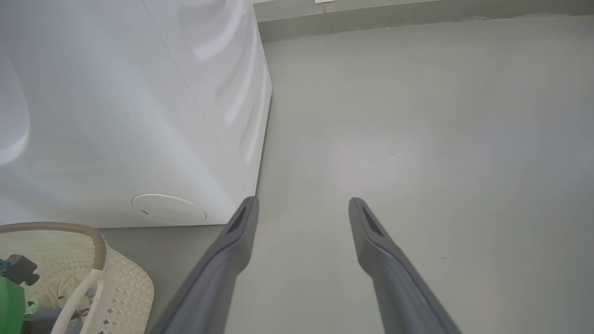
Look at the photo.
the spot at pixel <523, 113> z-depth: 49.7 centimetres
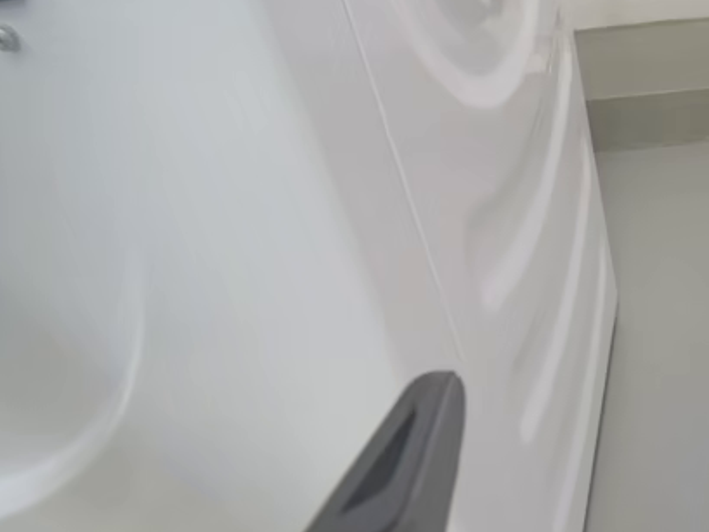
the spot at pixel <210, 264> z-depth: 31.9 centimetres
